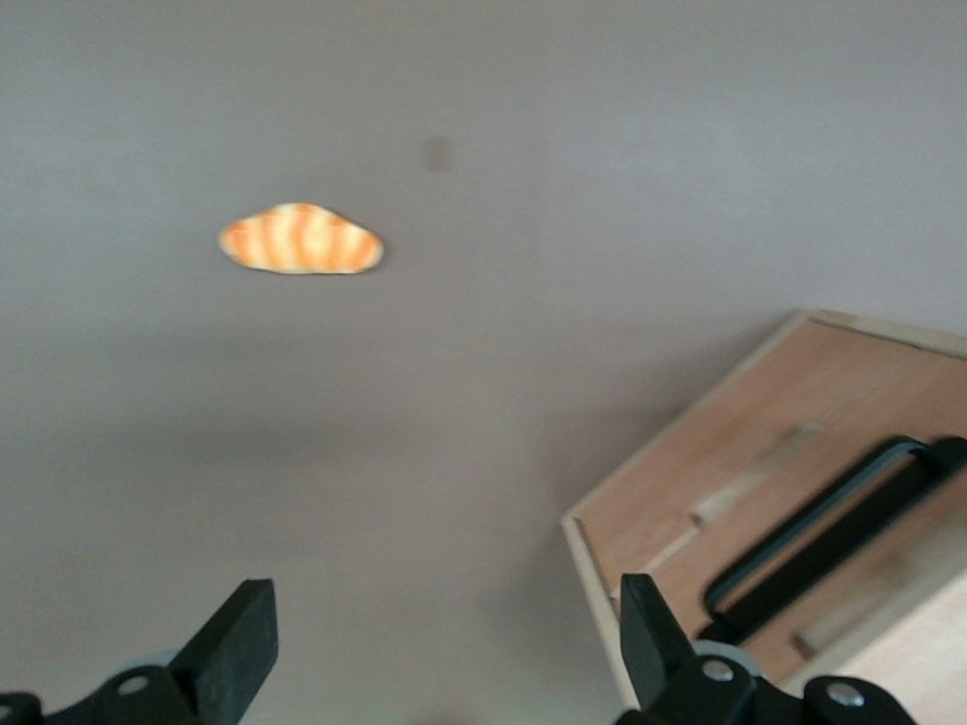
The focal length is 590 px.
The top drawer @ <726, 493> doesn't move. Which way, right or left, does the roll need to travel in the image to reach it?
right
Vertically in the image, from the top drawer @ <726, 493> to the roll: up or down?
up
